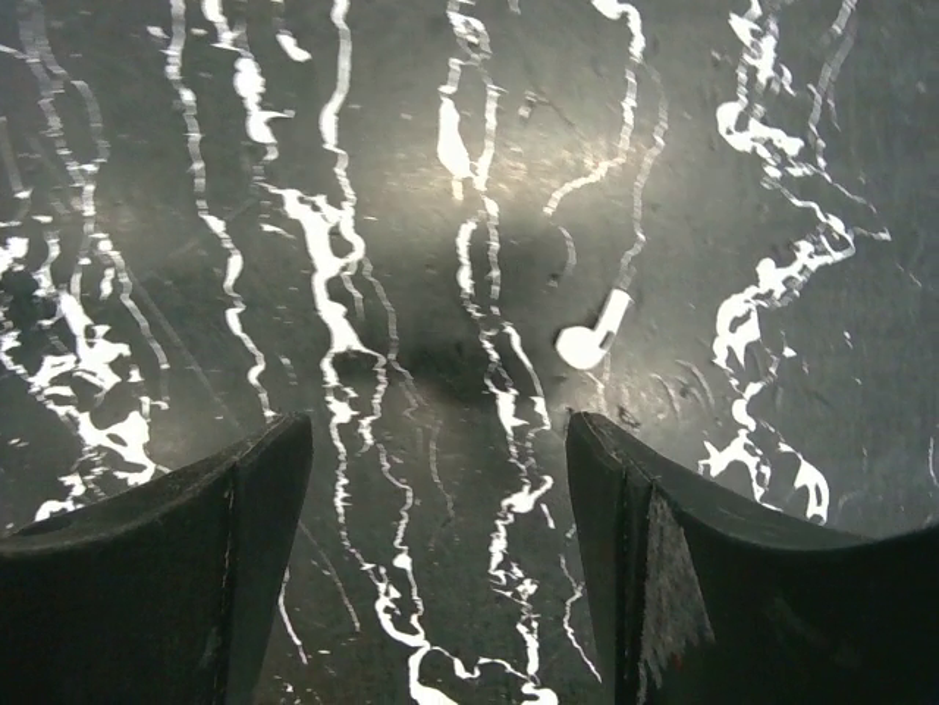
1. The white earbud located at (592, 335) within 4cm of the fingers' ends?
no
